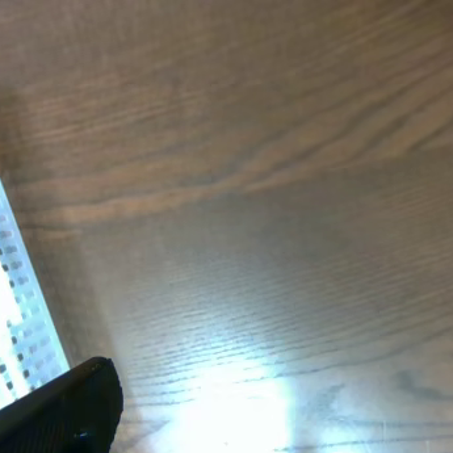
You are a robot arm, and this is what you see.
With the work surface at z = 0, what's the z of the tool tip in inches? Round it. I'd estimate 10in.
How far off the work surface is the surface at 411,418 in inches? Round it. It's 0in up.
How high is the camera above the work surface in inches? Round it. The camera is at 14in.
